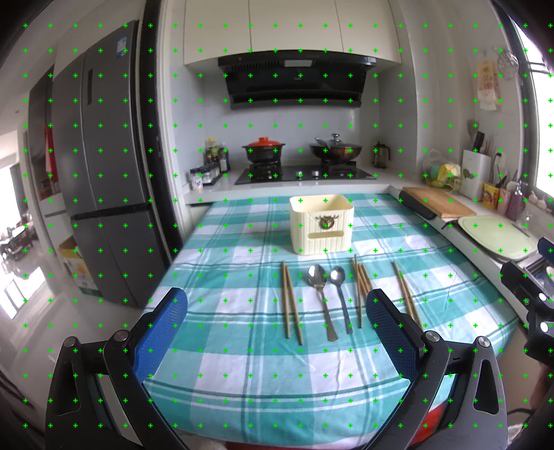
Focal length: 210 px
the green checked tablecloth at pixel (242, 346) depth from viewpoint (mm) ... 326
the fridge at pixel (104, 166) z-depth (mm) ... 850
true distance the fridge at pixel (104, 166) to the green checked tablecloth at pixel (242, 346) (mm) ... 1153
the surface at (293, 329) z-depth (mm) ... 357
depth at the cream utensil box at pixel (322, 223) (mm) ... 529
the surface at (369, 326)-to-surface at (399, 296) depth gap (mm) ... 57
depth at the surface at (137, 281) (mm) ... 1176
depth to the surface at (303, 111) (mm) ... 1328
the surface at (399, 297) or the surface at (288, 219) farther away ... surface at (288, 219)
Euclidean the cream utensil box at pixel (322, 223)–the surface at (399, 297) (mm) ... 260
